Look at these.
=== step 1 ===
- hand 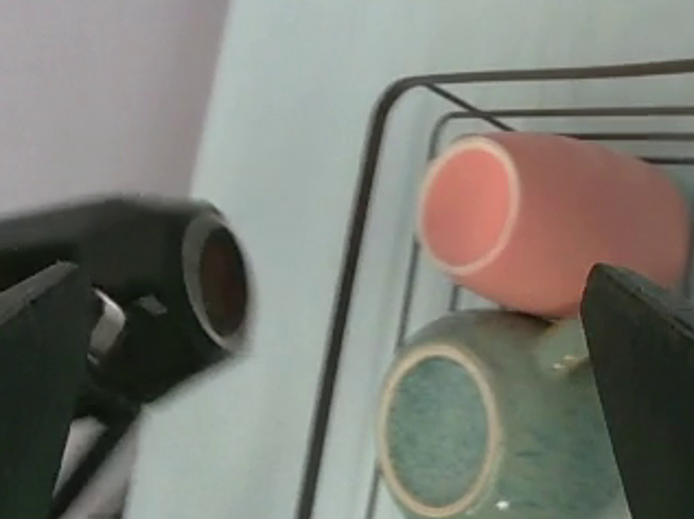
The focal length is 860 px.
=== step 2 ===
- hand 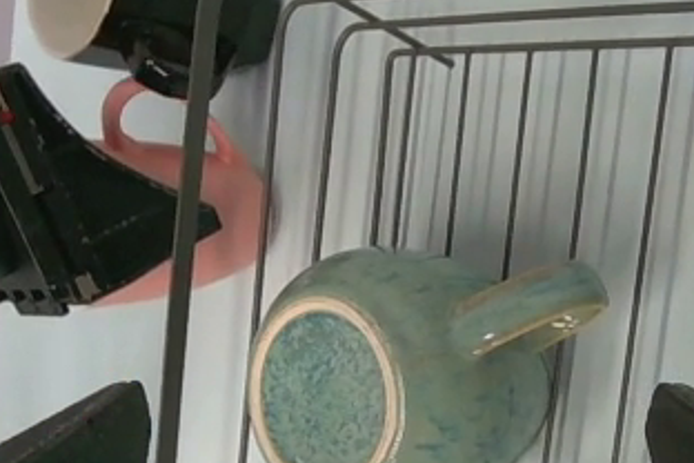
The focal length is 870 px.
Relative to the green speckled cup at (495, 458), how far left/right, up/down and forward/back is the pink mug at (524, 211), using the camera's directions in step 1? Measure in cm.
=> right by 0.9; up by 9.6; back by 0.9
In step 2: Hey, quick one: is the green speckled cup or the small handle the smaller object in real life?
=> small handle
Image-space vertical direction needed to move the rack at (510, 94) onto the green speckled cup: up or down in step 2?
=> down
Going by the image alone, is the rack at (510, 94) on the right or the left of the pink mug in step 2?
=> right
